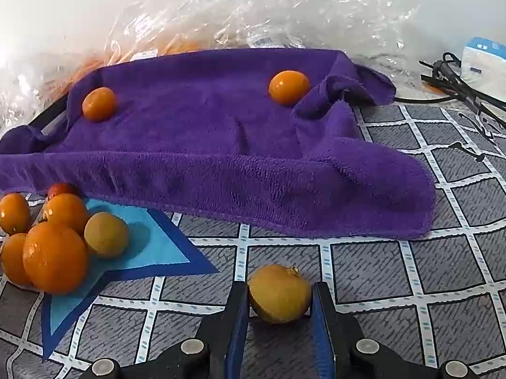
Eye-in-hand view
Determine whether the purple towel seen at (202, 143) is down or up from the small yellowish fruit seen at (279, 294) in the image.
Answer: up
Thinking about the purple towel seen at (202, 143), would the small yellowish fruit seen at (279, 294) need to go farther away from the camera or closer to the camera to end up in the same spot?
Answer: farther
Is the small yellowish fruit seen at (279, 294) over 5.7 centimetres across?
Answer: no
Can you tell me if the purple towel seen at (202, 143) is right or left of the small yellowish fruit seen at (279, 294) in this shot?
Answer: left
